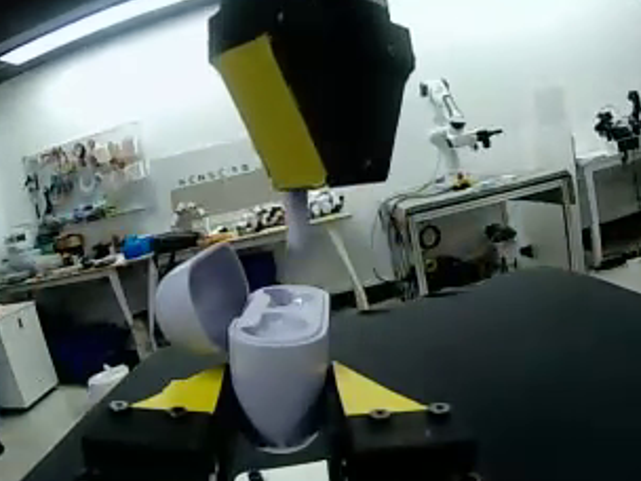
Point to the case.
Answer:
(277, 353)

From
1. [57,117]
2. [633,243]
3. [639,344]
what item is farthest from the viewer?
[57,117]

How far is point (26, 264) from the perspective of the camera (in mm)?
2745

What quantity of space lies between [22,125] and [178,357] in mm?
3583

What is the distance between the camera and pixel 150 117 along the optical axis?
3.081 meters

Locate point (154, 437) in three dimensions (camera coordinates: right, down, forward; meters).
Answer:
(-0.031, 0.038, 0.075)

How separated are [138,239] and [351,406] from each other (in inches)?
113.85

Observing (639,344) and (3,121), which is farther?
(3,121)

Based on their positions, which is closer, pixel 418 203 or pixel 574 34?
pixel 418 203

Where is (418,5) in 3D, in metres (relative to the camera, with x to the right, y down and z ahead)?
(0.750, -1.700, 2.884)

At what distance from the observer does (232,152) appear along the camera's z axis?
308.2cm

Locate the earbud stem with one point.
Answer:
(298, 228)

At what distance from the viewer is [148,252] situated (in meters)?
2.646

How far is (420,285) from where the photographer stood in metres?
2.403

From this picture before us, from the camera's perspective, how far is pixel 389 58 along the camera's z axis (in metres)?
0.116

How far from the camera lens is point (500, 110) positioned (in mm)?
2933

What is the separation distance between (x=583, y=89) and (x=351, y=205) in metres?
2.052

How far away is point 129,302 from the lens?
294.9cm

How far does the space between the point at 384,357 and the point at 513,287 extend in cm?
25.6
